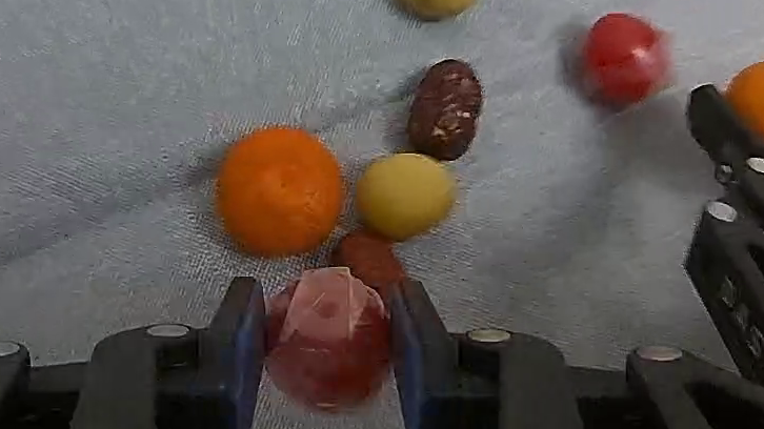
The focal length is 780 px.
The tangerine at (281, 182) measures 3.5 cm across.
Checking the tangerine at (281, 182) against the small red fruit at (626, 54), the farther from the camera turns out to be the small red fruit.
